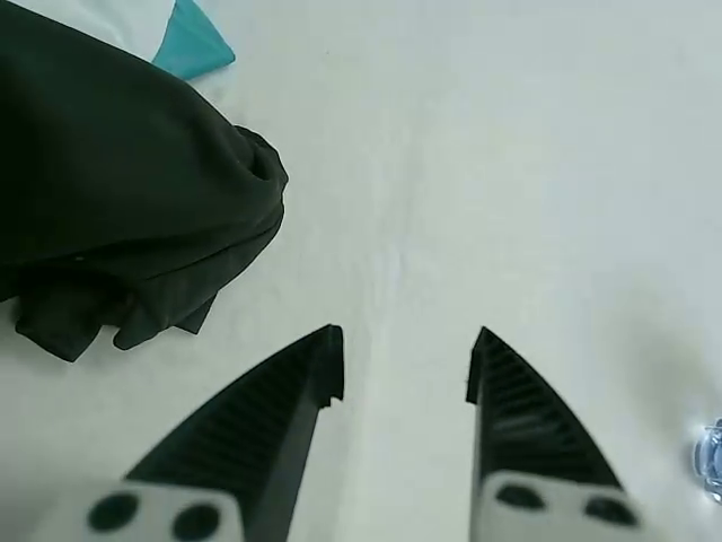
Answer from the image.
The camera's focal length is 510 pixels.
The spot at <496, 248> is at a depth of 13.5 inches.
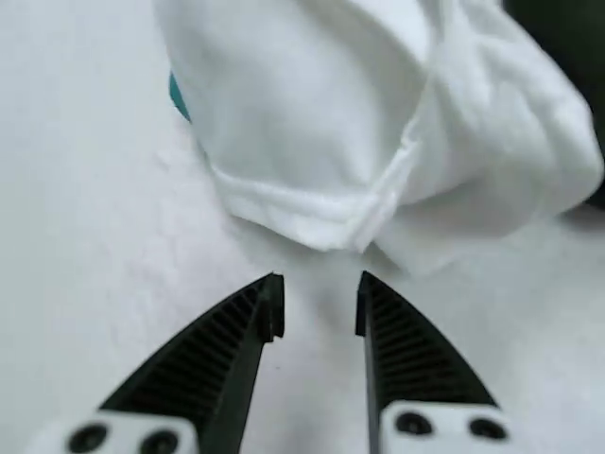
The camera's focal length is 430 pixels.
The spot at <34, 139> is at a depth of 12.0 inches.
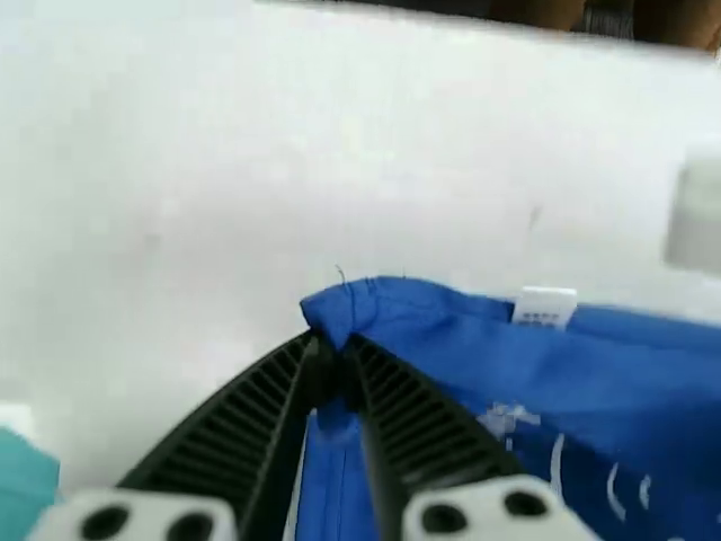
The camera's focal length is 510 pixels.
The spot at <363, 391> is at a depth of 4.2 inches.
